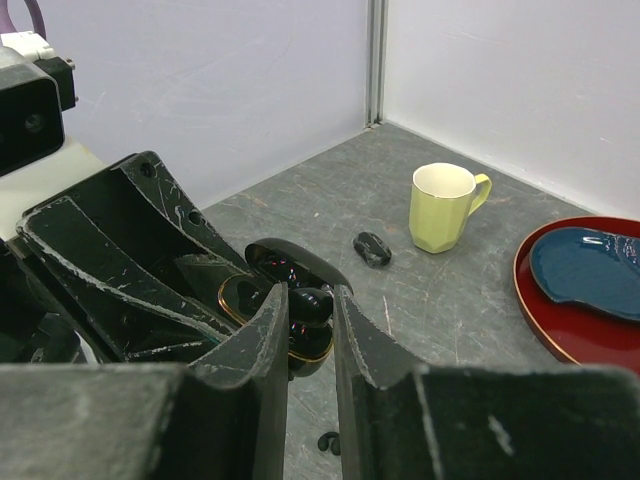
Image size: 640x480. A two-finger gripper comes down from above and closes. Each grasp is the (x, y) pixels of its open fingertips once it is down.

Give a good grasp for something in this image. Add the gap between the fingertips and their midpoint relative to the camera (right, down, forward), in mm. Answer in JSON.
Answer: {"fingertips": [[407, 197], [474, 207]], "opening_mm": 90, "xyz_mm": [168, -53, 538]}

